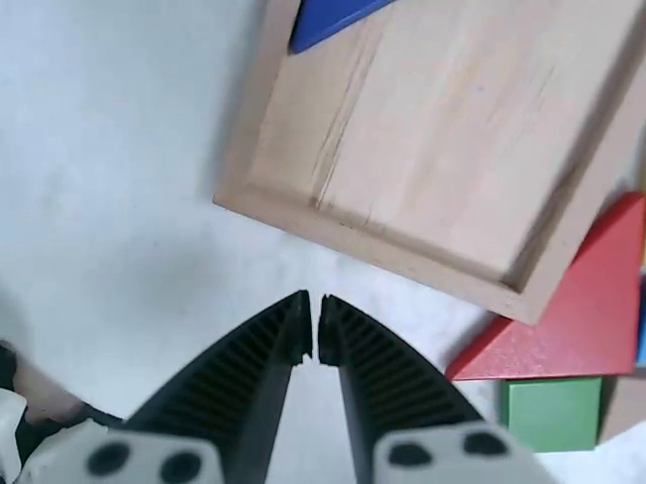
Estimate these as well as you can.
Input: What's the camera's distance to the surface at (90, 304)?
Output: Approx. 7.3 inches
Input: What's the camera's distance to the surface at (607, 98)?
Output: Approx. 6.0 inches
Input: What's the camera's distance to the surface at (544, 413)?
Output: Approx. 7.2 inches
Input: What's the camera's distance to the surface at (106, 256)?
Output: Approx. 7.0 inches
Input: What's the camera's distance to the surface at (537, 439)?
Output: Approx. 7.3 inches
